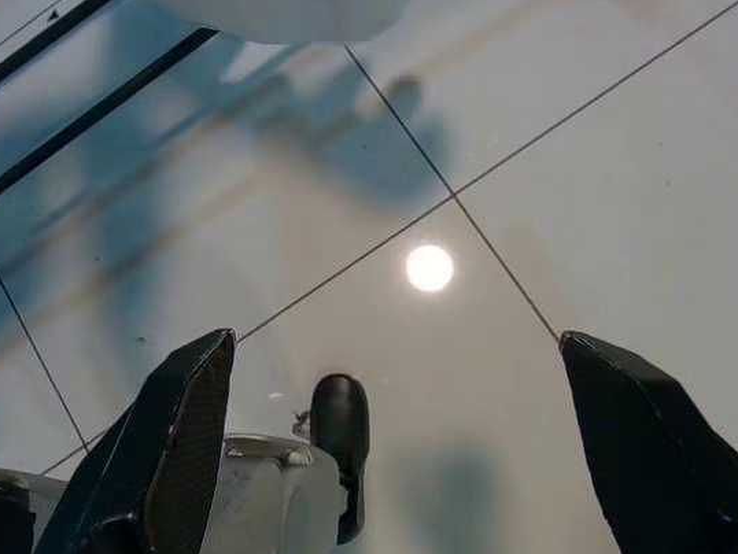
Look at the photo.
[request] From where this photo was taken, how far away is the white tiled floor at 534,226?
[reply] I'd say 634 millimetres.
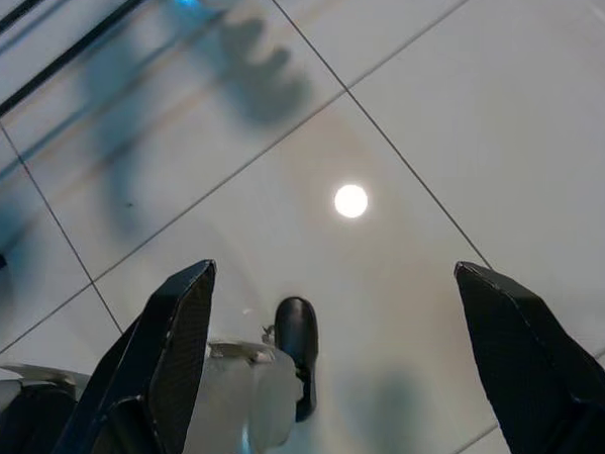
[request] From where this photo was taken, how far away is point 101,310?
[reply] I'd say 702 millimetres.
